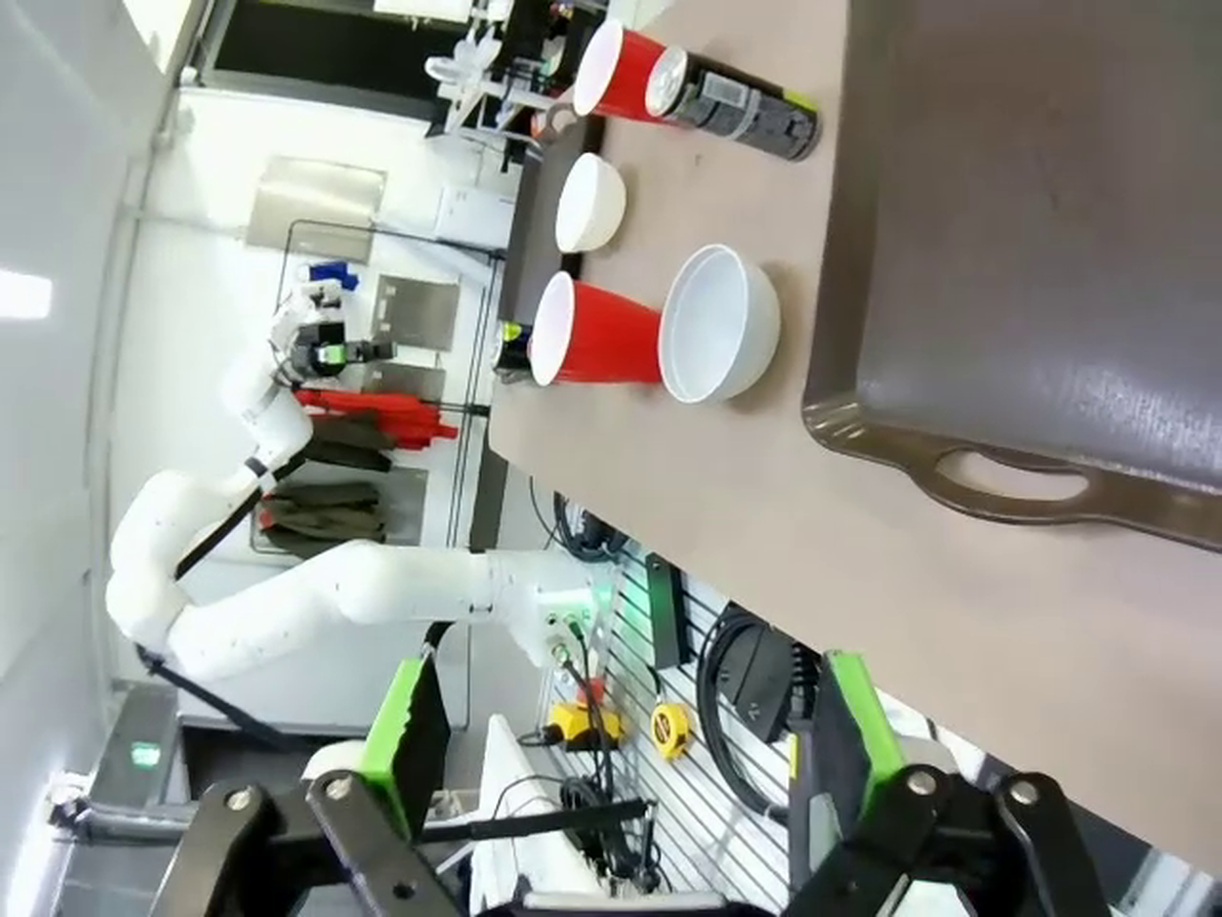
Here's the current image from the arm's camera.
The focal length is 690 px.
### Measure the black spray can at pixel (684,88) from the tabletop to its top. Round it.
about 0.11m

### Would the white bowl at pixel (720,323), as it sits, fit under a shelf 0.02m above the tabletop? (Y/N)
N

